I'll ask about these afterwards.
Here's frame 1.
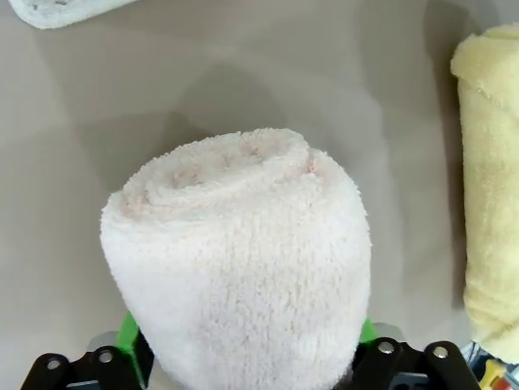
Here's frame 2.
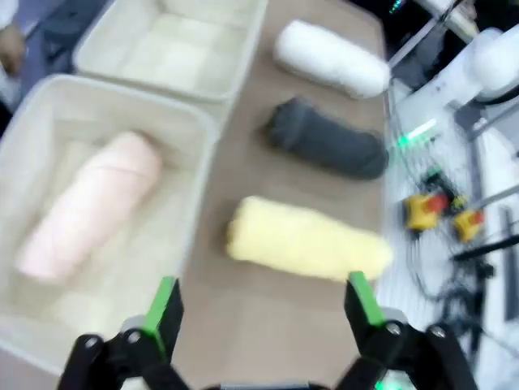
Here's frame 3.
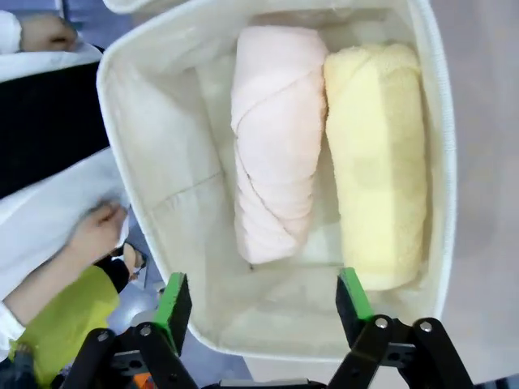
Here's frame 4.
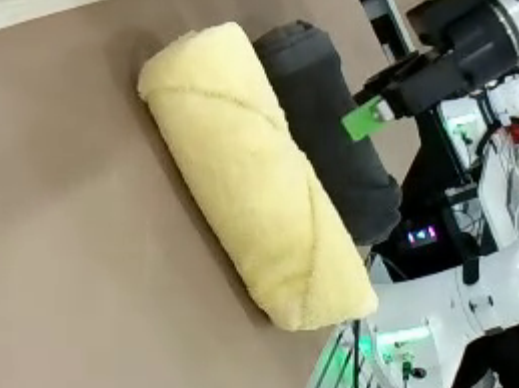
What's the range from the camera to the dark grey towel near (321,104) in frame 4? approx. 61.1 cm
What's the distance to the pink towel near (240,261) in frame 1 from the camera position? approx. 7.8 cm
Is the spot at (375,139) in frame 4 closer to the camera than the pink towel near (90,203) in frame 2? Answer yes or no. no
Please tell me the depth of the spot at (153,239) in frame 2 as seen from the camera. approx. 36.7 cm
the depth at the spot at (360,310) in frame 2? approx. 11.3 cm
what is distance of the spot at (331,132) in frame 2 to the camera approx. 41.9 cm
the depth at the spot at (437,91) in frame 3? approx. 12.6 cm
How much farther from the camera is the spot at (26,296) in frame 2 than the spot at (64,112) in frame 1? 17.1 cm
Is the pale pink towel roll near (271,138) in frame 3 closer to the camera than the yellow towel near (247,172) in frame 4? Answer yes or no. yes
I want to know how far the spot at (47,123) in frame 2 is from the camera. approx. 28.4 cm
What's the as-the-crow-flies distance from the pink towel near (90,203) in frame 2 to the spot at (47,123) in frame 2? approx. 11.9 cm
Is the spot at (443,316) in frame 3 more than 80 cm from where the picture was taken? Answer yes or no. no
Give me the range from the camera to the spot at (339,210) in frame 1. approx. 8.4 cm
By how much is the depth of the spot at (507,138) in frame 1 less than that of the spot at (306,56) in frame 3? 5.9 cm
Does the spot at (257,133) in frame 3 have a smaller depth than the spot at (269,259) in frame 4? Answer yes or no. yes
